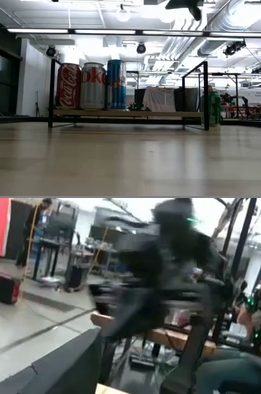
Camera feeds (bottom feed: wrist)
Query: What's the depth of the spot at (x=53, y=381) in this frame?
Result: Roughly 2.8 inches
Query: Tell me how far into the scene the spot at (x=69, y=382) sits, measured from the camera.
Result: Roughly 3.1 inches
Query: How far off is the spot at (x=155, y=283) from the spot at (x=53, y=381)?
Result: Roughly 12.7 inches
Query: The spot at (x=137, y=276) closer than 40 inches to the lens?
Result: Yes
